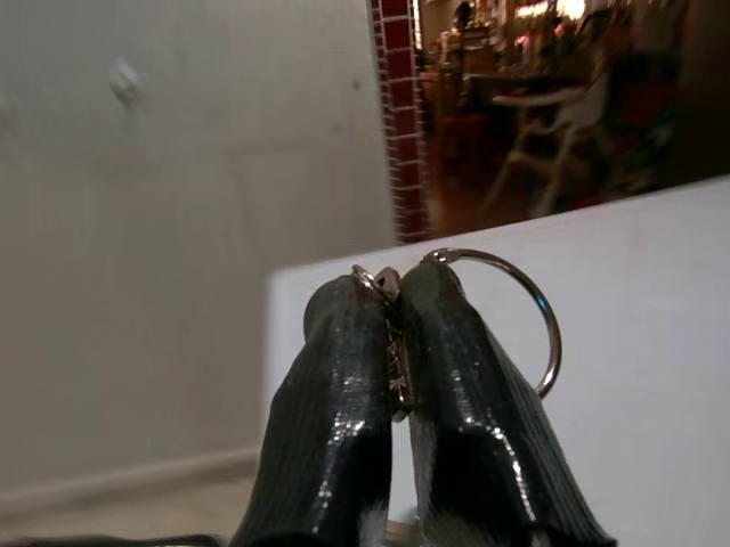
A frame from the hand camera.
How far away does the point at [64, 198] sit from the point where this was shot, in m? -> 0.919
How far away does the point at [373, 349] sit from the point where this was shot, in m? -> 0.069
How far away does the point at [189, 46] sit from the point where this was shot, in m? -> 0.851
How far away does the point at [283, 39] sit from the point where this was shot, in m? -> 0.854
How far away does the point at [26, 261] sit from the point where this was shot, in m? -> 0.955
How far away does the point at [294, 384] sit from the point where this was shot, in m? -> 0.066
